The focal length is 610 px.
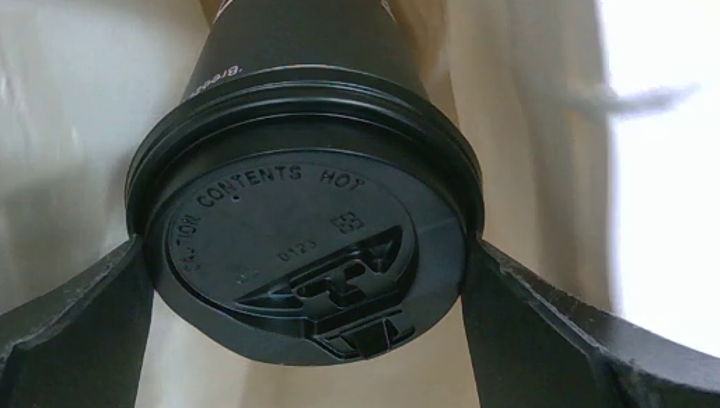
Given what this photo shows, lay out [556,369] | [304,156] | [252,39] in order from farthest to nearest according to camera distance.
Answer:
[252,39] > [304,156] > [556,369]

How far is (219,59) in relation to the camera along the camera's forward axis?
0.148 meters

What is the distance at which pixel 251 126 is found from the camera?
4.95 inches

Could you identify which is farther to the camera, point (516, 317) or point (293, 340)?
point (293, 340)

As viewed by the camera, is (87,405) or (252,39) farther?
(252,39)

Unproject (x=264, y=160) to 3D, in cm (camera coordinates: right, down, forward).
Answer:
(-2.0, -0.9, 12.2)

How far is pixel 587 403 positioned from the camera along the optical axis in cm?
8.3

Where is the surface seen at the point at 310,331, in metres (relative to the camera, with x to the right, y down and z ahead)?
(-0.013, 0.033, 0.159)

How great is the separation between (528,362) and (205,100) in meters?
0.082

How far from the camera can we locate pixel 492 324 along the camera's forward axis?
0.125 m

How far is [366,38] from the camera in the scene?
0.151m

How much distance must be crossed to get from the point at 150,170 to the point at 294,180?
3.3 centimetres

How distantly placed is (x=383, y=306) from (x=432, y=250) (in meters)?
0.022

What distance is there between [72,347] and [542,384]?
0.244ft

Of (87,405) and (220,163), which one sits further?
(220,163)

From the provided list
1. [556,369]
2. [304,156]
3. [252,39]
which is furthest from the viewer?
[252,39]

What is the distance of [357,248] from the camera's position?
0.141 m

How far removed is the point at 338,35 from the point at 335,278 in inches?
2.33

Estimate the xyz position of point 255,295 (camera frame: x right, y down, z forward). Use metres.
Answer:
(-0.026, 0.023, 0.151)

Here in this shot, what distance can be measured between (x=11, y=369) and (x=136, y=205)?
2.62 inches

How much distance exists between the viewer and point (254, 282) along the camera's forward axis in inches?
5.82

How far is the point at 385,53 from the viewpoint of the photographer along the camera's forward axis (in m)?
0.149

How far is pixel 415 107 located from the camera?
13.1 centimetres
